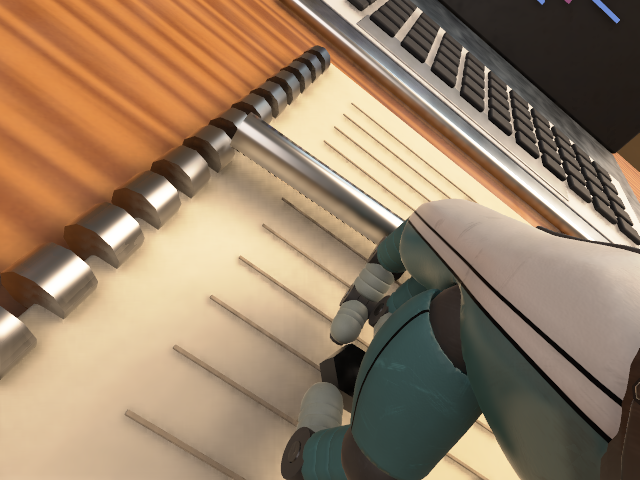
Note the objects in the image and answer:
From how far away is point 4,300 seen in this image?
0.143 meters

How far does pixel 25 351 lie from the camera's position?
0.125 m

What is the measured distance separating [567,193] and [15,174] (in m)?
0.601

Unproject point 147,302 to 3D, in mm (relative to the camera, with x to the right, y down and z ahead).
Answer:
(-71, 26, 159)

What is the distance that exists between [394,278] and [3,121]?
0.653ft

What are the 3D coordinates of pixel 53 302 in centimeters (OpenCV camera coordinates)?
(-9.3, 2.2, 13.3)

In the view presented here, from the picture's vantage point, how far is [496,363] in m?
0.065

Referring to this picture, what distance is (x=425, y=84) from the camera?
18.66 inches

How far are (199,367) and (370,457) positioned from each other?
0.085m

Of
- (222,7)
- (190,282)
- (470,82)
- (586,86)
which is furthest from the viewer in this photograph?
(586,86)

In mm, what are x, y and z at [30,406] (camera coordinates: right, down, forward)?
(-92, 53, 122)

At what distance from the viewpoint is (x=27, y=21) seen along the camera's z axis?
0.224 m

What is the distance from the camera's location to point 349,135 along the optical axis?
0.325 m

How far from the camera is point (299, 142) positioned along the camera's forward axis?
0.281m

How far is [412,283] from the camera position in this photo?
6.22 inches

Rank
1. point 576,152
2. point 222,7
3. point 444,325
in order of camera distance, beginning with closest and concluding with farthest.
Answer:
point 444,325 → point 222,7 → point 576,152

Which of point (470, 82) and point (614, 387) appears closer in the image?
point (614, 387)

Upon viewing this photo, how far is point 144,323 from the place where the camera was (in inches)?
6.05

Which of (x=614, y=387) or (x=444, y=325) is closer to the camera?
(x=614, y=387)

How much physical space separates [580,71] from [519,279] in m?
1.037

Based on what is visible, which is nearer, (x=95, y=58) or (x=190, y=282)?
(x=190, y=282)

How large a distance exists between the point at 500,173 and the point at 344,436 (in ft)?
1.442

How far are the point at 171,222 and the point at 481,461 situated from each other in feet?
0.665
